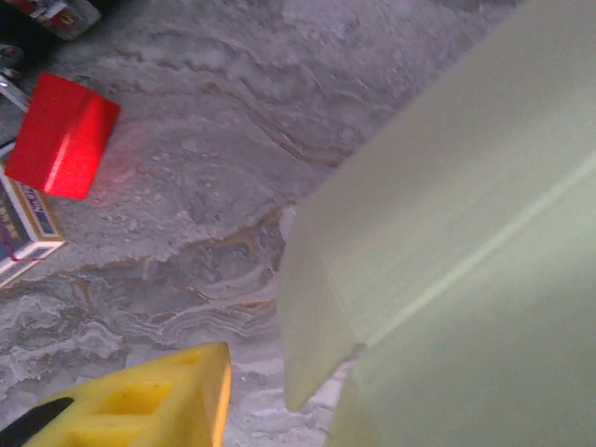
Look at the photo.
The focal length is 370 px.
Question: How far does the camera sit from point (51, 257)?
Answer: Around 220 millimeters.

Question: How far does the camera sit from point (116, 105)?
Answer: Around 213 millimeters.

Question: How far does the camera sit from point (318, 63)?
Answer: Around 198 millimeters.

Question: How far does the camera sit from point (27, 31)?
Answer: Around 194 millimeters.

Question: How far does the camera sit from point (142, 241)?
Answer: Around 211 millimeters.

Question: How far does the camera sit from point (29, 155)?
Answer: Around 191 millimeters.

